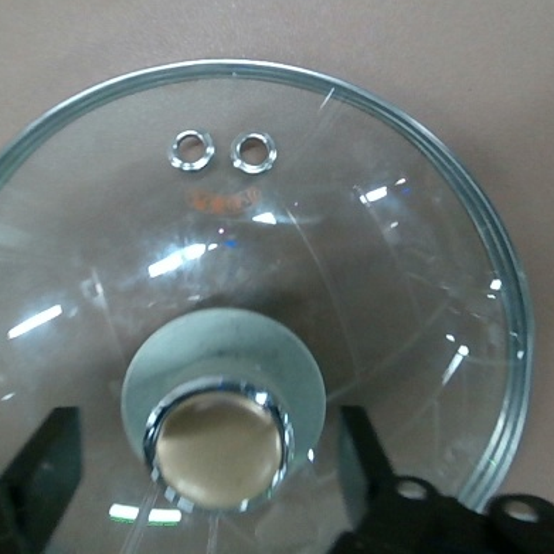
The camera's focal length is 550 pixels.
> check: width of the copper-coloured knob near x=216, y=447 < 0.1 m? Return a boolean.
True
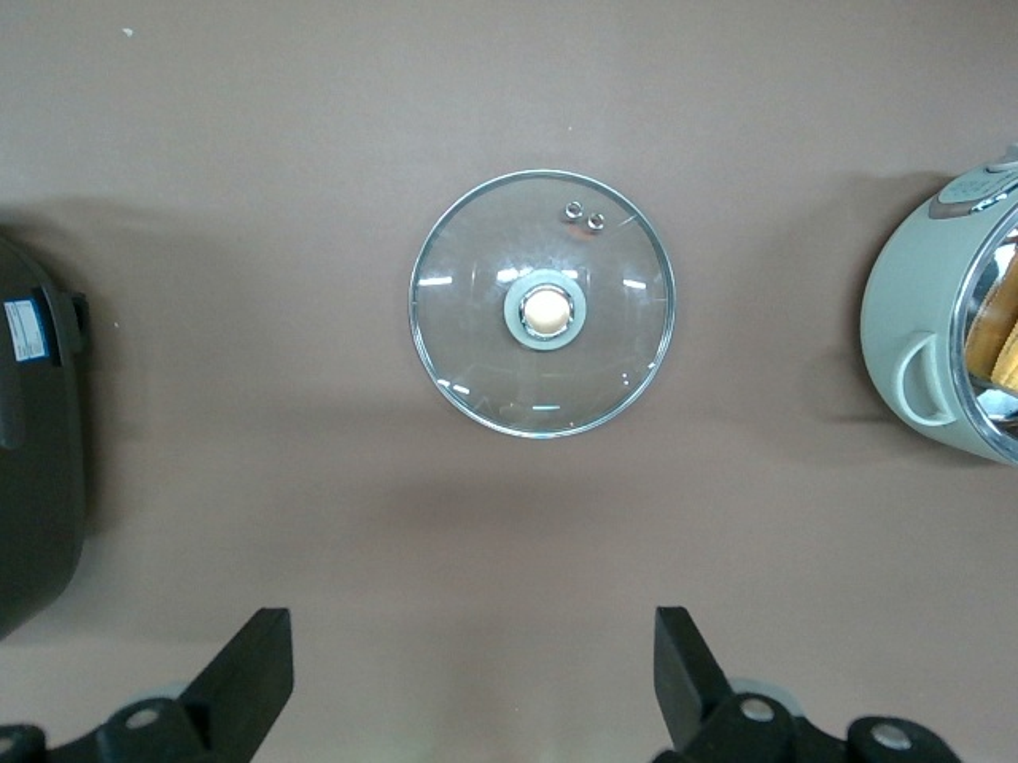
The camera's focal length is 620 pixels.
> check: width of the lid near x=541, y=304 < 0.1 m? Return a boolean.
False
